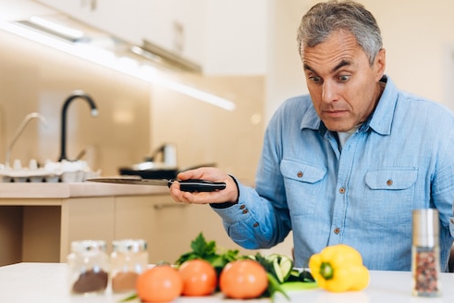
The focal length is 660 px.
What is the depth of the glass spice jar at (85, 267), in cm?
101.7
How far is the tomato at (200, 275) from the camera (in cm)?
102.5
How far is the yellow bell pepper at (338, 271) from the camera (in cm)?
106.3
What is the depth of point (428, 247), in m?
1.015
